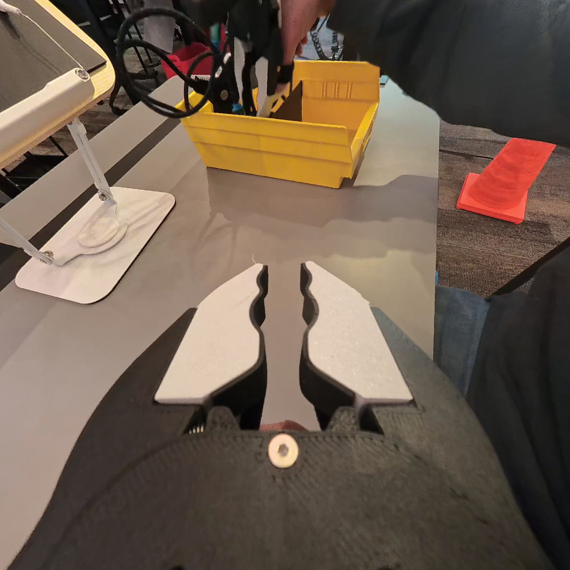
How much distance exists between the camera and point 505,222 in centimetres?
122.3

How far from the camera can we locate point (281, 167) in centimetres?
40.1

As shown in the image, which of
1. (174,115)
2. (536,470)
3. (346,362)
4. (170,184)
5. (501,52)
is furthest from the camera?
(170,184)

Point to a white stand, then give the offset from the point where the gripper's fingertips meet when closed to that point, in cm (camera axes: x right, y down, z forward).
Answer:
(92,243), offset (-29.5, -5.3, 22.3)

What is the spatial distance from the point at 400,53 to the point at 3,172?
2720mm

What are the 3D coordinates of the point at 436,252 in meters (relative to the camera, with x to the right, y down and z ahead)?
(0.734, -0.157, 1.157)

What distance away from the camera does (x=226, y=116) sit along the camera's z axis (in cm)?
35.3

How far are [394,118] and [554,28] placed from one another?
0.980 feet

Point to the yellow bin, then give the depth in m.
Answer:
[277,151], 0.375 m

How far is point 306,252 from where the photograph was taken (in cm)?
33.6

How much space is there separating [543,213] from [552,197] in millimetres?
150

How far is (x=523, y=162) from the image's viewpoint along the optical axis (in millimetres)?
1049

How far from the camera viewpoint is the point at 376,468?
0.152 feet

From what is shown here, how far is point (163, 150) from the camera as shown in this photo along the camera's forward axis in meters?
0.52

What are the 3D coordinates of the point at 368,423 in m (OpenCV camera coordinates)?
(0.021, 0.035, 0.061)

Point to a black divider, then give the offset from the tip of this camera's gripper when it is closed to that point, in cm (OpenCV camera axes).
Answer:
(289, 104), offset (0.8, -31.6, 29.0)

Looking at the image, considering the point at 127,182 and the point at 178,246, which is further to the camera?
the point at 127,182

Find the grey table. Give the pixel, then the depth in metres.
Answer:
(323, 216), 0.370 metres

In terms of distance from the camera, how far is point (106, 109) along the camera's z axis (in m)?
2.37

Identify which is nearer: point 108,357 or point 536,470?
point 536,470

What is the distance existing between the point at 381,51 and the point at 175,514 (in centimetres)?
43.5
